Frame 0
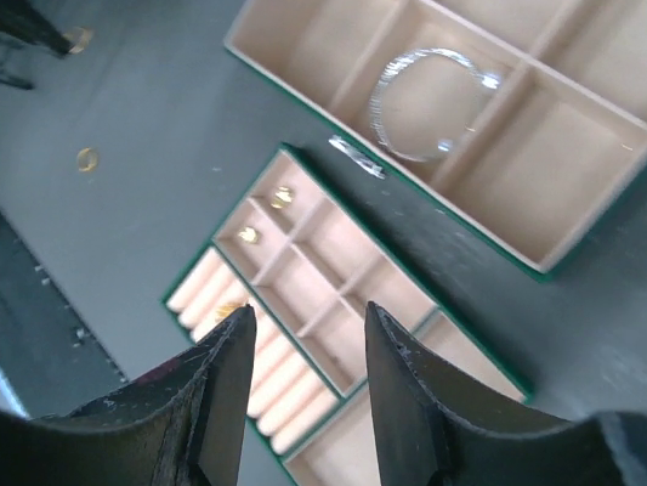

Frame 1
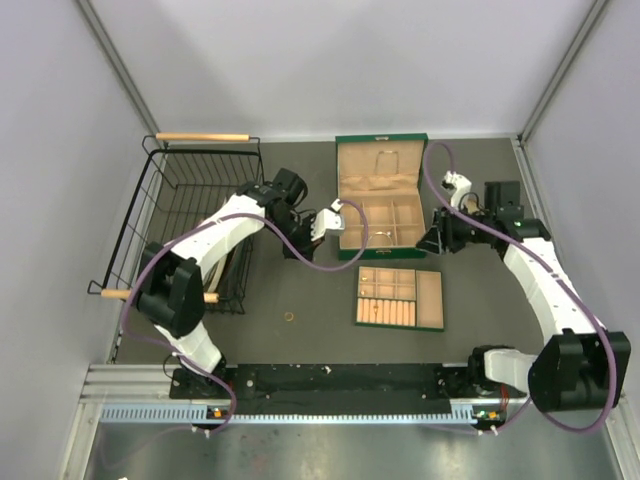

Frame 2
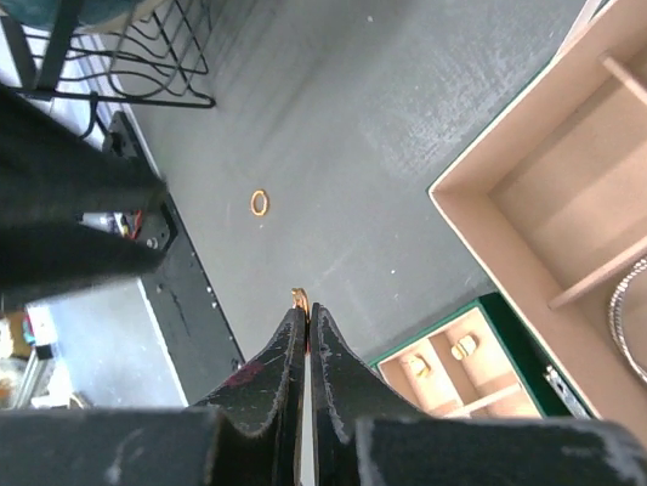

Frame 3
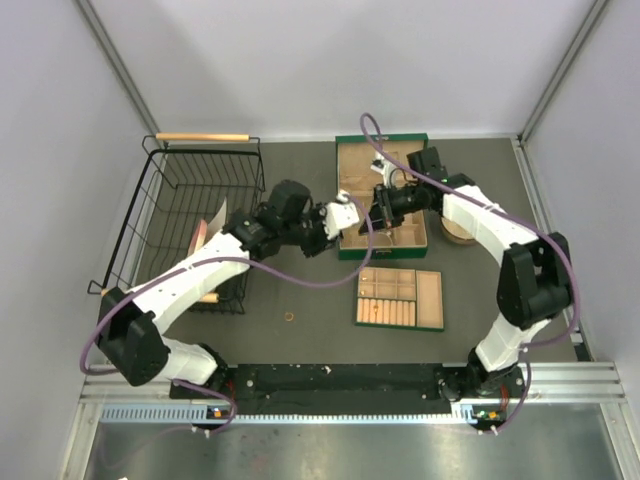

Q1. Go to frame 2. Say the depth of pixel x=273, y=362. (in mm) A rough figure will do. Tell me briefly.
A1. Approximately 97 mm.

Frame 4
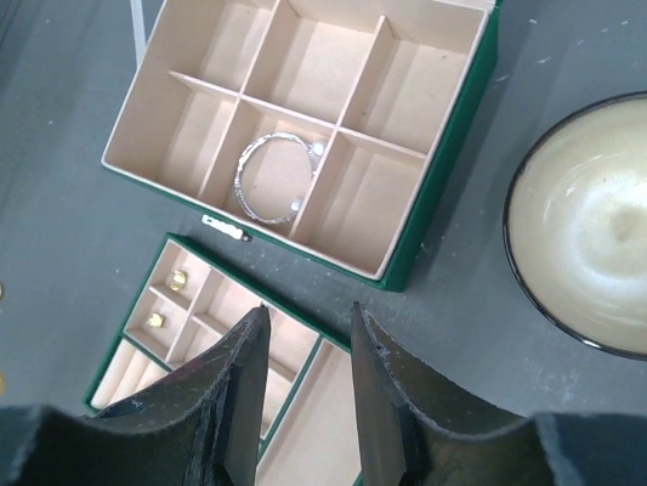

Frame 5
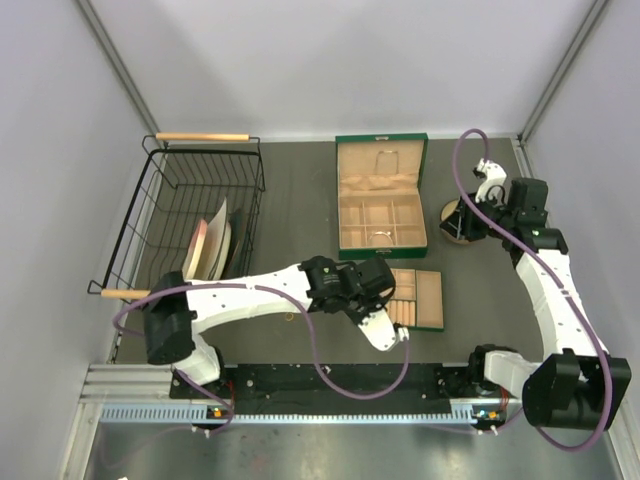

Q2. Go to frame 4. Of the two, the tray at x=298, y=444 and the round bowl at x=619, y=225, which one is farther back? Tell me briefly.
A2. The tray lies farther out.

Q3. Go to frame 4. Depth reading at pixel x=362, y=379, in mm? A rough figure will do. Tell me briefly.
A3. It's about 110 mm away.

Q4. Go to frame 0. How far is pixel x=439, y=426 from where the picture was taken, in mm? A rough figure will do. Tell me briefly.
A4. Its depth is about 65 mm.

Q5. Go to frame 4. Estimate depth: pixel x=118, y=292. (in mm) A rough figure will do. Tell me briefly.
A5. It's roughly 402 mm from the lens.

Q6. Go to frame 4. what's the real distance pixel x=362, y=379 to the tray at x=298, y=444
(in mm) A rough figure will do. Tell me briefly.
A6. Around 245 mm, point to point.

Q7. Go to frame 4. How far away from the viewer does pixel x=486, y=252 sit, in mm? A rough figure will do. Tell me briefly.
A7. 308 mm, roughly.

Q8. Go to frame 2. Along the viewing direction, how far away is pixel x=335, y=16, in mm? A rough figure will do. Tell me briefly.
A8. Looks like 341 mm.

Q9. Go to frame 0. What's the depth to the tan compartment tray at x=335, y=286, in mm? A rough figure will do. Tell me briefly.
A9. 307 mm, roughly.

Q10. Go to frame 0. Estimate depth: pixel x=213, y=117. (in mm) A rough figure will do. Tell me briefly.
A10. Approximately 371 mm.

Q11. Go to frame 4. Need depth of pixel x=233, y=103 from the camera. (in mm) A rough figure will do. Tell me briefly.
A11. It's roughly 379 mm from the lens.

